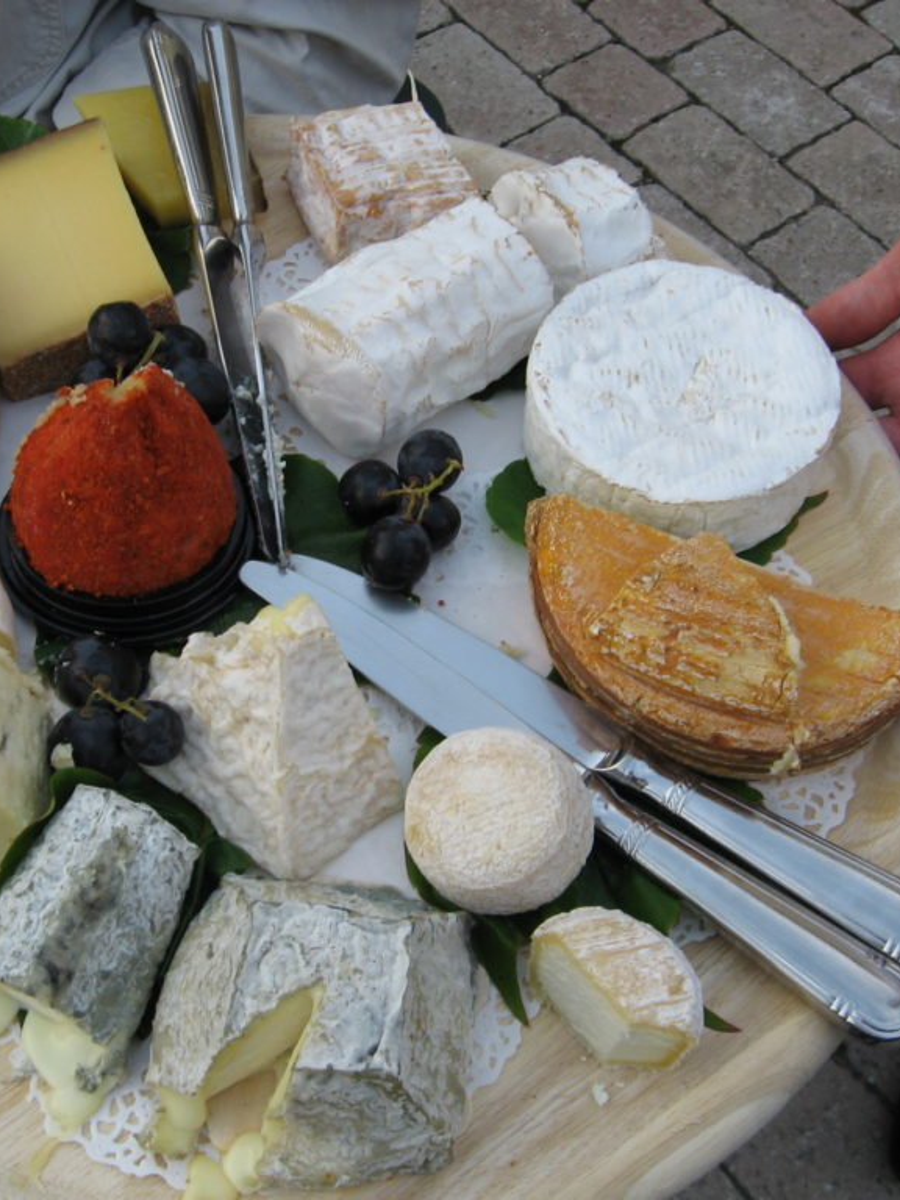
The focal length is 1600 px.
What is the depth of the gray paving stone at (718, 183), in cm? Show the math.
Endpoints: (660, 120), (781, 224)
Actual span: about 10.8 cm
Apparent span = sqrt((781 - 660)^2 + (224 - 120)^2) = 160 px
Distance = focal length * actual span / apparent span = 1600 * 10.8 / 160 = 108.0 cm
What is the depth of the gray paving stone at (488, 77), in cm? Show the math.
Endpoints: (423, 37), (522, 136)
Actual span: about 9.9 cm
Apparent span = sqrt((522 - 423)^2 + (136 - 37)^2) = 140 px
Distance = focal length * actual span / apparent span = 1600 * 9.9 / 140 = 113.1 cm
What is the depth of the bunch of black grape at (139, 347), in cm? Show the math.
Endpoints: (86, 337), (226, 380)
Actual span: about 5.3 cm
Apparent span = sqrt((226 - 86)^2 + (380 - 337)^2) = 146 px
Distance = focal length * actual span / apparent span = 1600 * 5.3 / 146 = 58.1 cm
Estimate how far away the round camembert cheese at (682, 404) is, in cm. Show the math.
Endpoints: (525, 404), (842, 404)
Actual span: about 11.4 cm
Apparent span = 842 - 525 = 317 px
Distance = focal length * actual span / apparent span = 1600 * 11.4 / 317 = 57.5 cm
